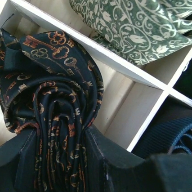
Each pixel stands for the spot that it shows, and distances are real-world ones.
- the spot at (x=19, y=159) / the spot at (x=50, y=157) distance: 3 centimetres.
- the spot at (x=121, y=101) behind the spot at (x=153, y=111) (depth): 4 centimetres.
- distance from camera to the spot at (x=43, y=51): 11 centimetres.
- the spot at (x=50, y=157) range from camera: 10 centimetres.
- the spot at (x=12, y=71)-the spot at (x=55, y=4) closer to camera: The spot at (x=12, y=71).
